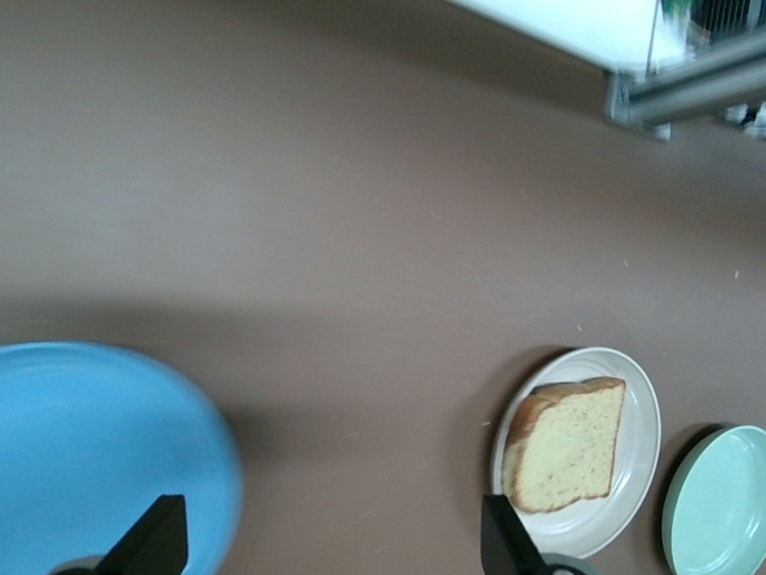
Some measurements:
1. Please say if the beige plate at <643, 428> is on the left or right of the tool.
My answer: right.
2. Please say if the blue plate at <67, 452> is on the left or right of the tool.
My answer: left.
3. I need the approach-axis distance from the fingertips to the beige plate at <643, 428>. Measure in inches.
Around 12.8 inches to go.
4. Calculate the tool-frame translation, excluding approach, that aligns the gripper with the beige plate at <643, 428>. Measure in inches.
Move the gripper 11.2 inches to the right and 3.1 inches down.
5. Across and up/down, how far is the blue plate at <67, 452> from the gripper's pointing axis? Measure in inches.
The in-plane displacement from the gripper axis to the blue plate at <67, 452> amounts to 6.7 inches to the left and 1.3 inches down.
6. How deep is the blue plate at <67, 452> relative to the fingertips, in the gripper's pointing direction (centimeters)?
13.3 centimeters more.
